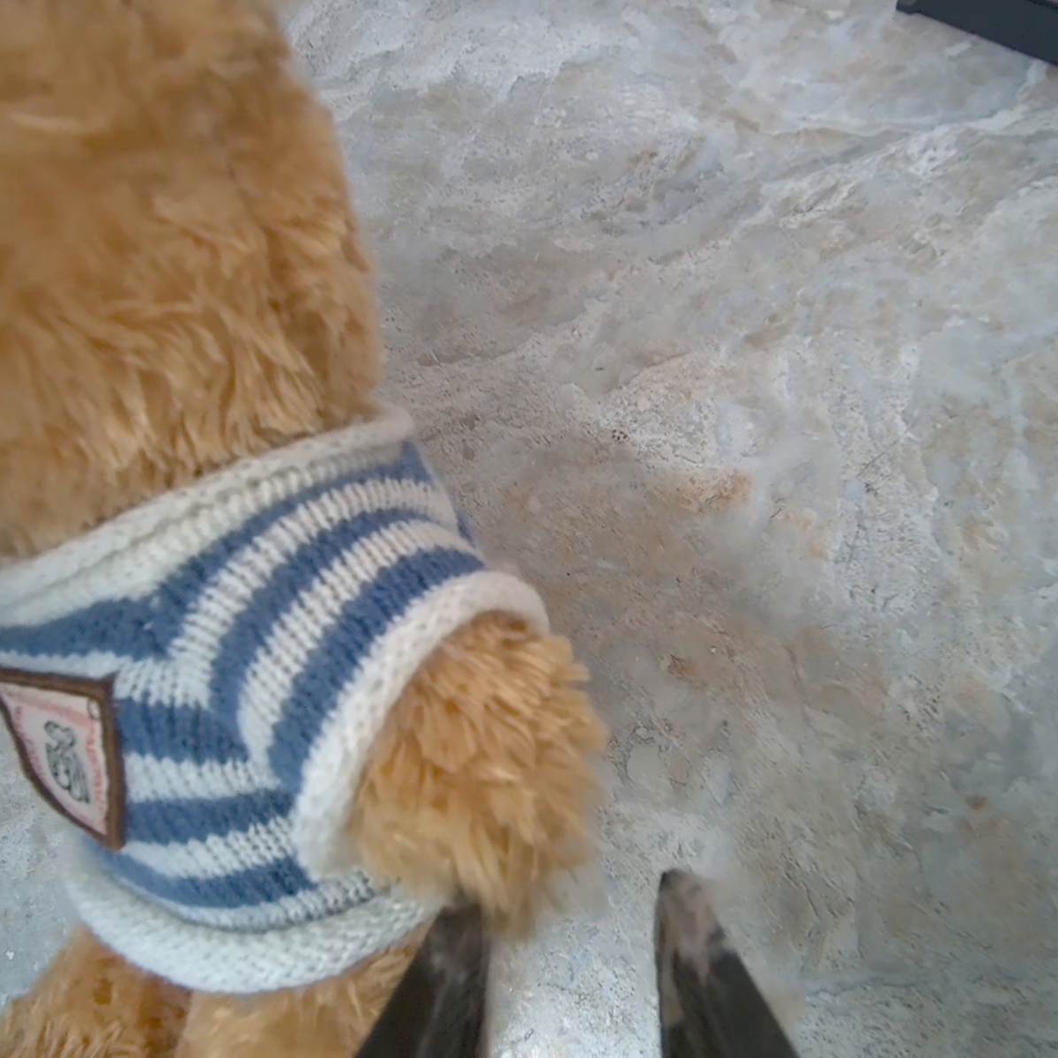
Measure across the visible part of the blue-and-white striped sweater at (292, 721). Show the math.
Real size ≈ 8.1 cm
Edge pixels: (184, 487), (395, 944)
Size in the image = √((395 − 184)² + (944 − 487)²) = 503 px
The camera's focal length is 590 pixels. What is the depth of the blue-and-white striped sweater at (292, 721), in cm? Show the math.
Distance from the camera = focal length × real size ÷ size in the image = 590 × 8.1 ÷ 503 = 9.5 cm
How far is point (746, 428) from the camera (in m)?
0.22
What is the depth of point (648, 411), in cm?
22.7
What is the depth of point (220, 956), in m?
0.10
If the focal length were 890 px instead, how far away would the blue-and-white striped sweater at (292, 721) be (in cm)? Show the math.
Distance from the camera = focal length × real size ÷ size in the image = 890 × 8.1 ÷ 503 = 14.3 cm
